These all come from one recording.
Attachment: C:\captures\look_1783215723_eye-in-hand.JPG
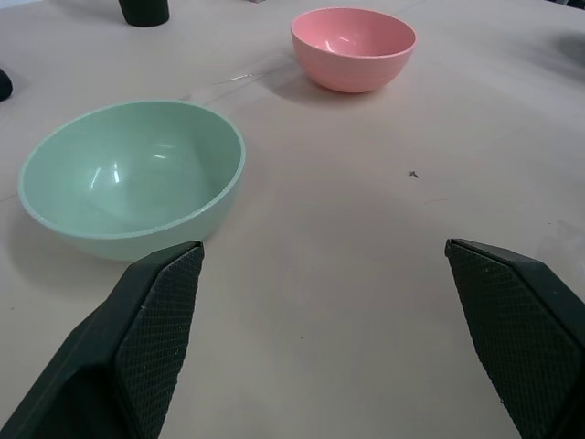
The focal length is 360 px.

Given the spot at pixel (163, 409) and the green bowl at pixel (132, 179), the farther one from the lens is the green bowl at pixel (132, 179).
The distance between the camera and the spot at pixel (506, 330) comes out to 74 mm.
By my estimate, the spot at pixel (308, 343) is 211 mm from the camera.
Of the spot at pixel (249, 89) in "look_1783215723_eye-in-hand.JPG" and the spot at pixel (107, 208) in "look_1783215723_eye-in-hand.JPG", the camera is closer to the spot at pixel (107, 208) in "look_1783215723_eye-in-hand.JPG".
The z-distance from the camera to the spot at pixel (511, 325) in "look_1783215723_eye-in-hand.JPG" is 73 mm.
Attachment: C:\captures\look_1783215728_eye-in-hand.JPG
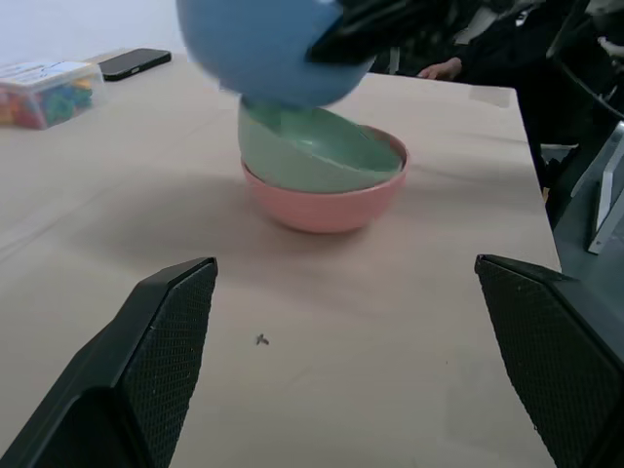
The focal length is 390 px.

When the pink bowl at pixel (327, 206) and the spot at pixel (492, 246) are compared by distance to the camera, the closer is the pink bowl at pixel (327, 206).
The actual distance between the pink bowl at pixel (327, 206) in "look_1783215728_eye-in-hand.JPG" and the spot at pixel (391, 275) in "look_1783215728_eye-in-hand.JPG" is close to 70 mm.
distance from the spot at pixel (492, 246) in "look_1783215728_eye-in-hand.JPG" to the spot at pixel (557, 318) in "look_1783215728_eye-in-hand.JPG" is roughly 268 mm
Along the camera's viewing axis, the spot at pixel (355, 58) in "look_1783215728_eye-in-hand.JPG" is 247 mm out.
